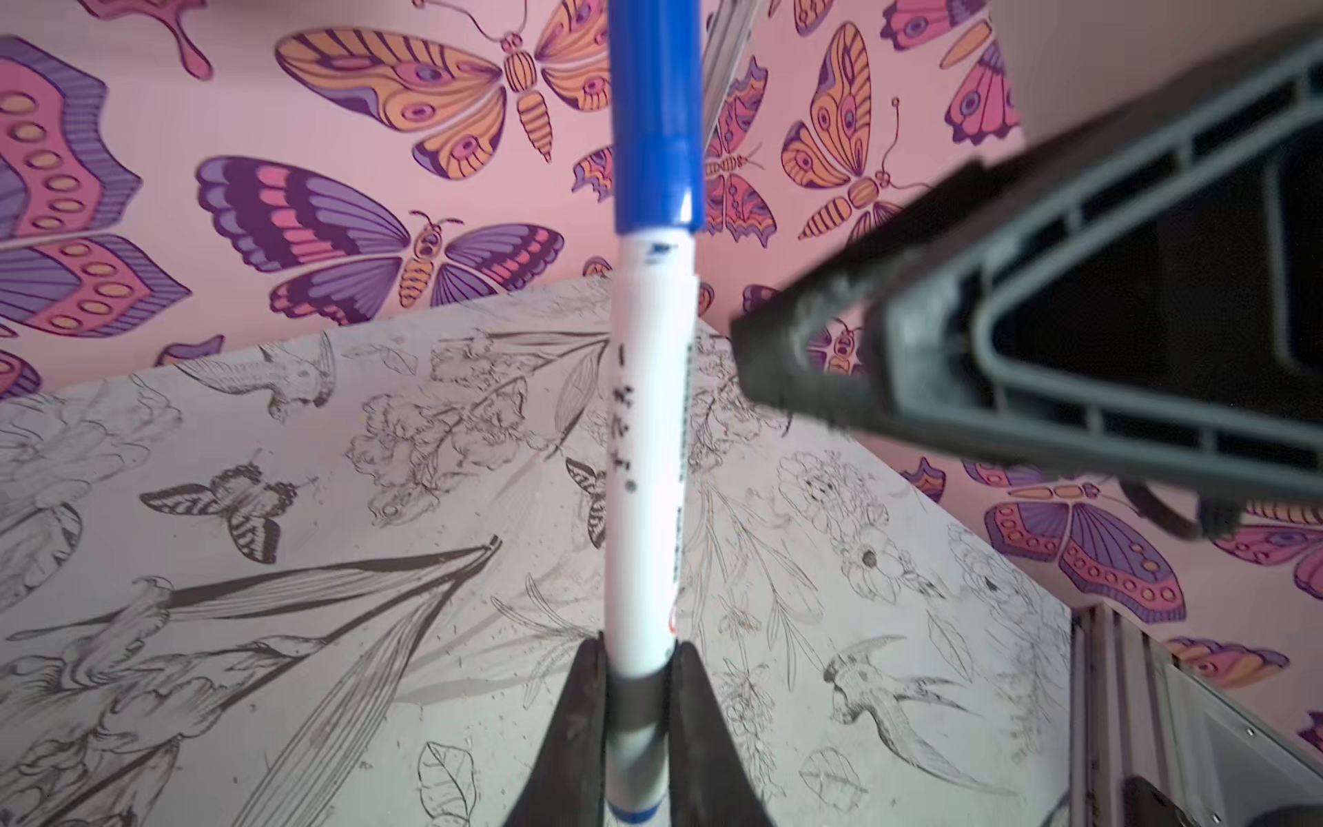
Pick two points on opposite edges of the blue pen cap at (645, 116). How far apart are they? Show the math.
Physical span: about 1.3 cm
Edges: (612, 117), (701, 115)
Apparent span = sqrt((701 - 612)^2 + (117 - 115)^2) = 89 px
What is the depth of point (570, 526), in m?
0.392
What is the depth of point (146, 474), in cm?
31.7
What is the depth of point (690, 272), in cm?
7.0
